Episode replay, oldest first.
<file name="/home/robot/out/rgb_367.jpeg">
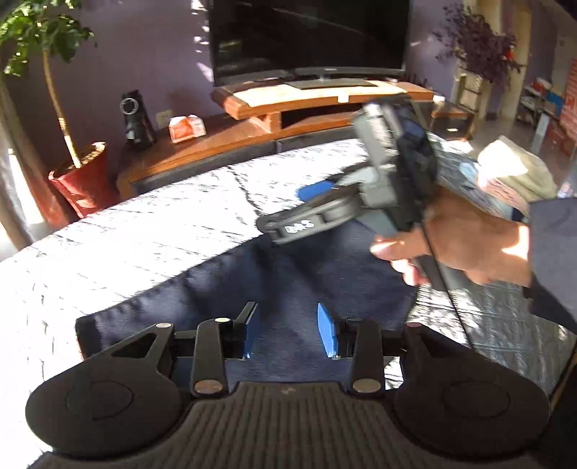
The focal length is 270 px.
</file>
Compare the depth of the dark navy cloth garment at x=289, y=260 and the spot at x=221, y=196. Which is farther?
spot at x=221, y=196

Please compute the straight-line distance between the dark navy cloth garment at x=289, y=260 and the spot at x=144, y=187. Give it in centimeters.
74.0

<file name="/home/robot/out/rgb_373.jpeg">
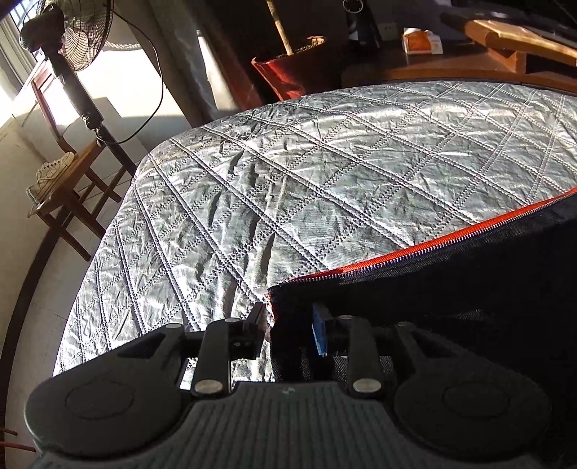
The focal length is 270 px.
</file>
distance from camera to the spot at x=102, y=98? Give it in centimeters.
74.4

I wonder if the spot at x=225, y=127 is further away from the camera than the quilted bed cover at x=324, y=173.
yes

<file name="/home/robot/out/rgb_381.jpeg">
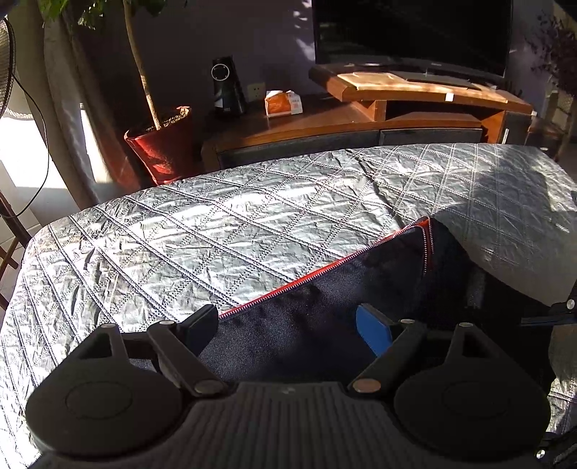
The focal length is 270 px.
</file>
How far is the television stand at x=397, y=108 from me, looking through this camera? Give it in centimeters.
89.2

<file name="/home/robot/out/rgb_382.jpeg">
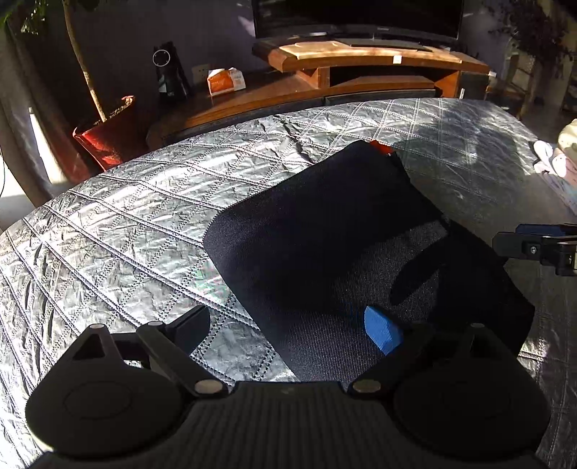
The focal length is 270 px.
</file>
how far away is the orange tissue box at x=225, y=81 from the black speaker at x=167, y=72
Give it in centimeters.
22.3

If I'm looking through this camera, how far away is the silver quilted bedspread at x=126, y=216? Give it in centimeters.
30.2

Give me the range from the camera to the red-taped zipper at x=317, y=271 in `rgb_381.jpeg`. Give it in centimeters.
26.2

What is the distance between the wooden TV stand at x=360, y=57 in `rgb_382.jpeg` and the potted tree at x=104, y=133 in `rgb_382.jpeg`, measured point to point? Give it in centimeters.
89.3

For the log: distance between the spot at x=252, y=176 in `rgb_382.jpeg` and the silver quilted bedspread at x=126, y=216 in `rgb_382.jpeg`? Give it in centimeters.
17.4

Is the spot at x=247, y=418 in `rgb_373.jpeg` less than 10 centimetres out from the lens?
yes

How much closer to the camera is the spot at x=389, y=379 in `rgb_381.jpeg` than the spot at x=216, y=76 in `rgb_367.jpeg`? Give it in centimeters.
78.9

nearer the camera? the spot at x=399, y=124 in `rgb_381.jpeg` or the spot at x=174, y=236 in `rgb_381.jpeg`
spot at x=174, y=236 in `rgb_381.jpeg`

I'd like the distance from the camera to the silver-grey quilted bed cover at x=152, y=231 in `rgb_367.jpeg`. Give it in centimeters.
38.4

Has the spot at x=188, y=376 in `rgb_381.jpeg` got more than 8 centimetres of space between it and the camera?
no

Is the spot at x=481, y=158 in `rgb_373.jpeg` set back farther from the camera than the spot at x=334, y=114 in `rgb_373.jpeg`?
no

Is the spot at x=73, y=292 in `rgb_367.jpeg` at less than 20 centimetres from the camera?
no

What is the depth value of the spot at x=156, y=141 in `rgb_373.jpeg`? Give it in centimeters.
93.4

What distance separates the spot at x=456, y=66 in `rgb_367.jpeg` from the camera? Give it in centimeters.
154.7

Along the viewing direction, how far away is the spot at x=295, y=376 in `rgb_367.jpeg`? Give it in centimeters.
23.4

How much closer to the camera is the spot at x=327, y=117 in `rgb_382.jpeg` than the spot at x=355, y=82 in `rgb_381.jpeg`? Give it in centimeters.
37.7

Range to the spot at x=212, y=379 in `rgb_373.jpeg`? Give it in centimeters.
6.3

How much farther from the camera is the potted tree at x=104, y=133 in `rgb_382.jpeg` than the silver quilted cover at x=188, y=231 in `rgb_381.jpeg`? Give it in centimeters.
31.4

